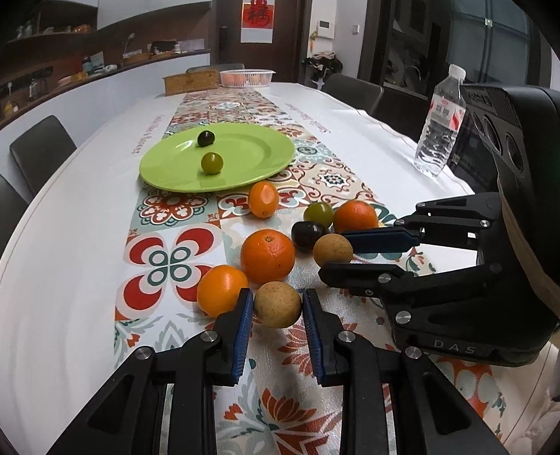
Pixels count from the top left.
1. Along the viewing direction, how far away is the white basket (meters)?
0.825 metres.
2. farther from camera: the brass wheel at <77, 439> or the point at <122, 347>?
This image doesn't seem to have a brass wheel in it.
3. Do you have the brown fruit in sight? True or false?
True.
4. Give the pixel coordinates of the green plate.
<244, 162>
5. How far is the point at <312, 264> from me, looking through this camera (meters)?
0.181 metres.
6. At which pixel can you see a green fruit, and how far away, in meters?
<212, 163>, 0.250 metres
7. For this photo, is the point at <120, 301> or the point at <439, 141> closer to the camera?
The point at <120, 301>.
